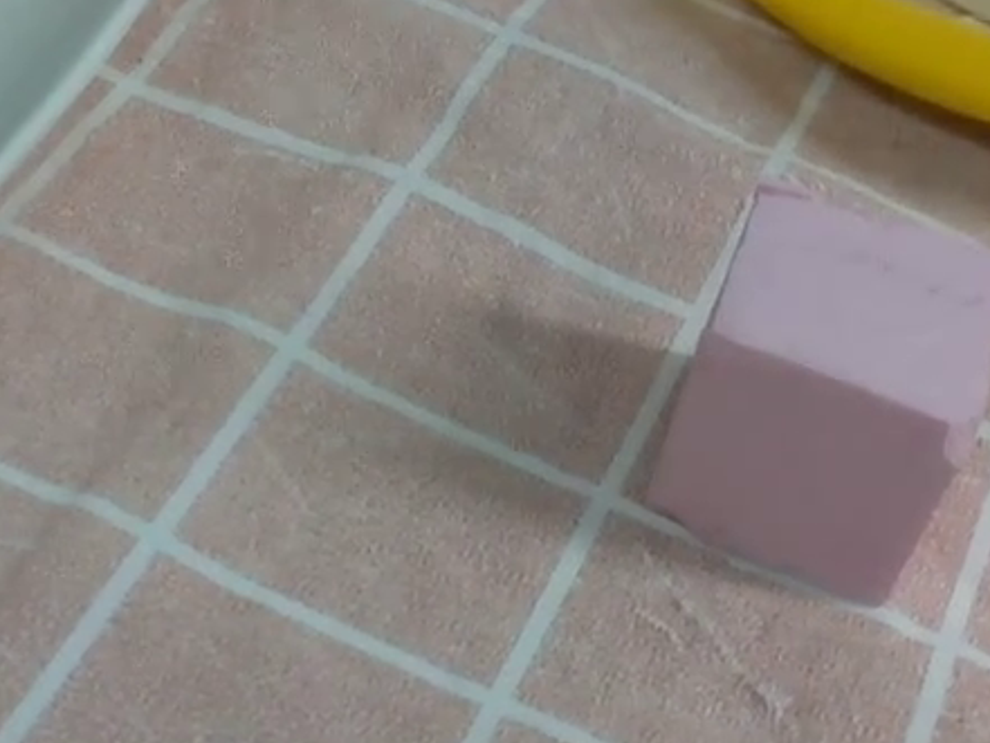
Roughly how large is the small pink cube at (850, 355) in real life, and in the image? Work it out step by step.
Physical span: about 4.8 cm
Edges: (769, 567), (901, 226)
Span in pixels = sqrt((901 - 769)^2 + (567 - 226)^2) = 366 px
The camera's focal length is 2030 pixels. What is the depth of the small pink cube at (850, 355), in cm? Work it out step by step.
Depth = focal length * physical span / span in pixels = 2030 * 4.8 / 366 = 26.6 cm
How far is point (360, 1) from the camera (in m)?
0.339
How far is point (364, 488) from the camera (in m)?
0.270
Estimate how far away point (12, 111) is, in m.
0.288
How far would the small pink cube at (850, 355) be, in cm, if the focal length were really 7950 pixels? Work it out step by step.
Depth = focal length * physical span / span in pixels = 7950 * 4.8 / 366 = 104.3 cm
